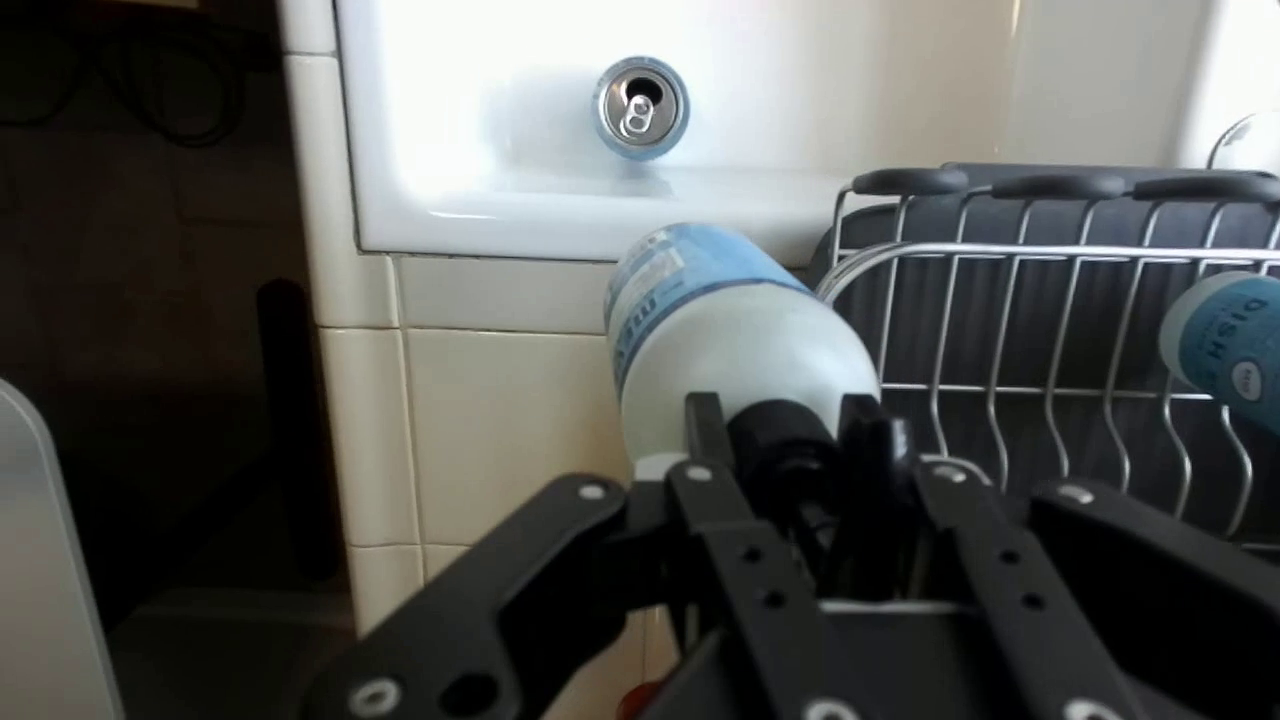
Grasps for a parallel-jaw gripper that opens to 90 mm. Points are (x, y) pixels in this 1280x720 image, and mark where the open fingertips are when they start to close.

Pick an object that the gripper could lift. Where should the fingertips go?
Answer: [[579, 103], [703, 118]]

